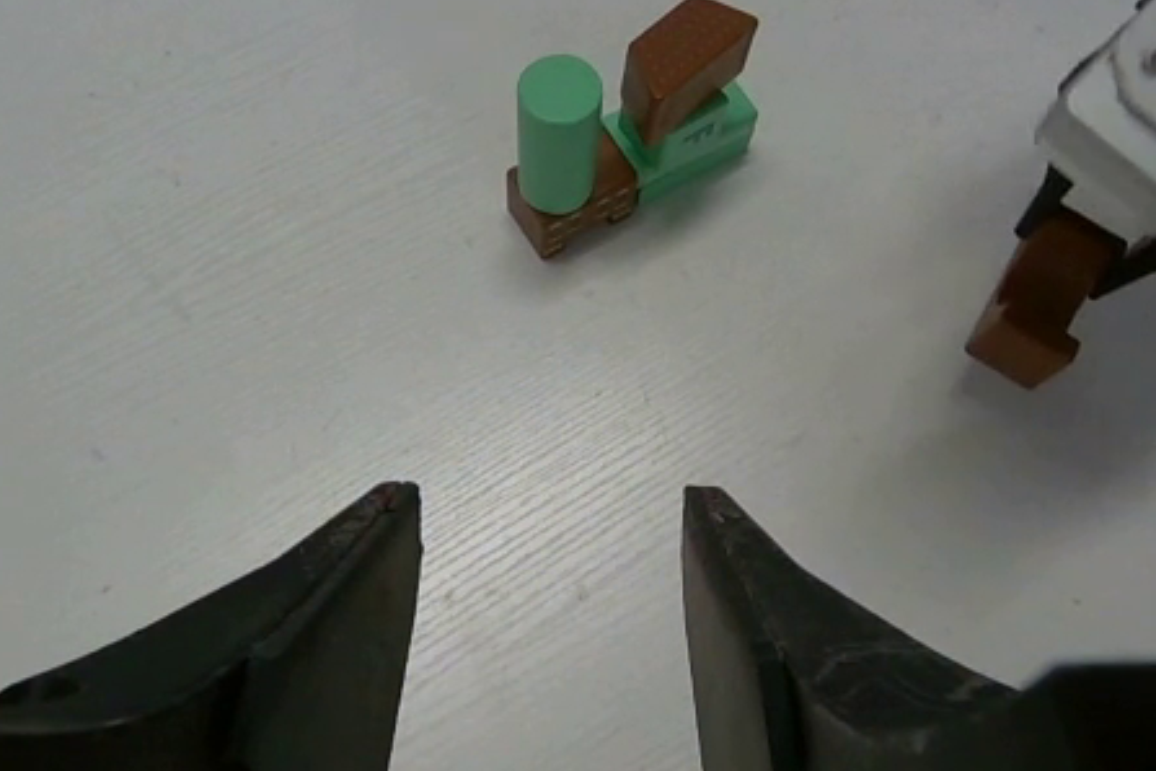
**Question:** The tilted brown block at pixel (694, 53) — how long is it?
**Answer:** 53 millimeters

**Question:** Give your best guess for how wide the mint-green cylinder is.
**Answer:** 28 millimeters

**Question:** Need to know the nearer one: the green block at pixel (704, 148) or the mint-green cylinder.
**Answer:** the mint-green cylinder

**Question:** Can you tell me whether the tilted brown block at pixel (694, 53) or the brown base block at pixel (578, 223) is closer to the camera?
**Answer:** the tilted brown block

